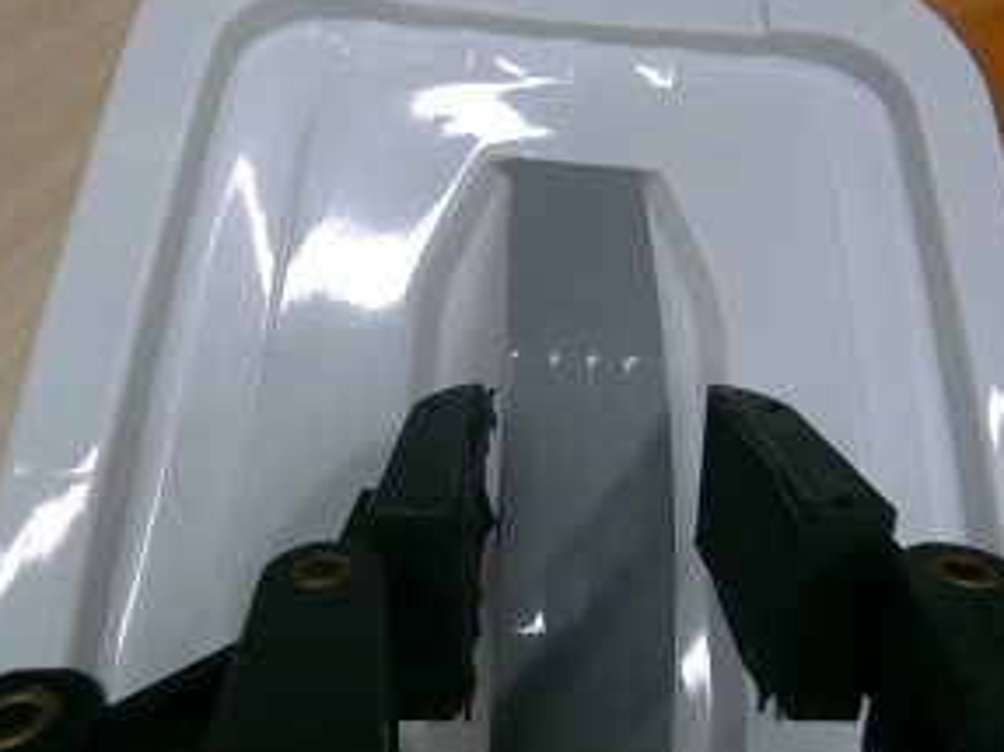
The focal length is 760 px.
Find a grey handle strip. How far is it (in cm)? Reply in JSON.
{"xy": [585, 617], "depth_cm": 9.3}
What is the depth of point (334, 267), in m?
0.13
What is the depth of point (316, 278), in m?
0.13
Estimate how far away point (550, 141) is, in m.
0.15
